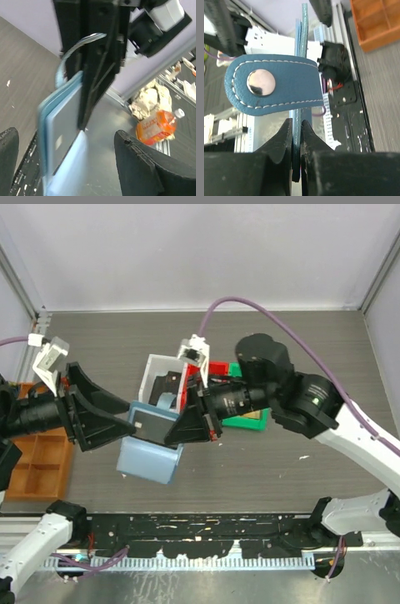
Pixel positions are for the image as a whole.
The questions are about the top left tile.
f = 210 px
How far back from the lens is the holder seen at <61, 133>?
about 16.2 centimeters

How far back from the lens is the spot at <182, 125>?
about 314.4 centimeters

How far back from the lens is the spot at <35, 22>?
about 83.8 centimeters

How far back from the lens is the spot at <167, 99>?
about 106.5 centimeters

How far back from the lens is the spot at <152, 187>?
about 7.9 centimeters

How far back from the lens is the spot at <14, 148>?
about 12.6 centimeters

